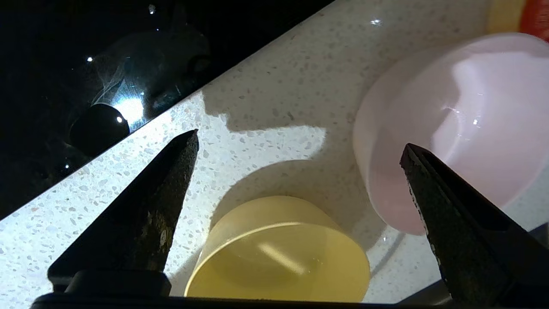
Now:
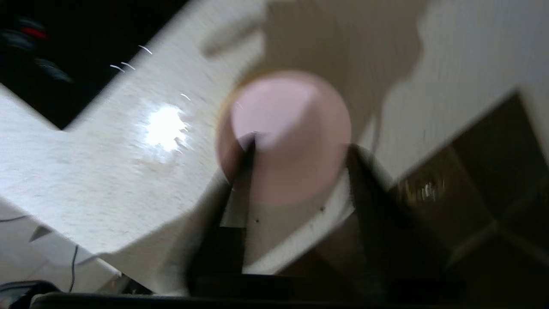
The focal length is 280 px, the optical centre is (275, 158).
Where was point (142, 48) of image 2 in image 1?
[103, 149]
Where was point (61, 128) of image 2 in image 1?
out of view
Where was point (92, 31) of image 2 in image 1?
[20, 122]
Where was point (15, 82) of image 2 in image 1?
out of view
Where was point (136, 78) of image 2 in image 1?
[89, 184]
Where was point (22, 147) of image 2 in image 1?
out of view
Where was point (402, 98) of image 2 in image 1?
hidden
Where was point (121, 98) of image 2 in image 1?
[62, 207]
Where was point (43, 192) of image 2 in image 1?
out of view
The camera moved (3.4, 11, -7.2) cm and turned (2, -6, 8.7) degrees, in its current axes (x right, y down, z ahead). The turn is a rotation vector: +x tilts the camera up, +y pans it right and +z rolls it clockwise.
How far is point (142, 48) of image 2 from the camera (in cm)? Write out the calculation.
In image 1: (103, 149)
Lens distortion: small
Without the rotation = (103, 149) rotated by (-2, 6, -8.7) degrees = (142, 182)
Parallax in y = 182 - 48 = 134 px
Pixels from centre = 182 - 158 = 24 px
Depth = (focal length * move down - pixels from centre * move ahead) / parallax = (280 * 11 - 24 * (-7.2)) / 134 = (3080 - (-172.8)) / 134 = 3252.8 / 134 = 24.3 cm
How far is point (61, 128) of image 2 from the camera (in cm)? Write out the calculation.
In image 1: out of view, so can't triangulate
Depth by eye ≈ 25.4 cm
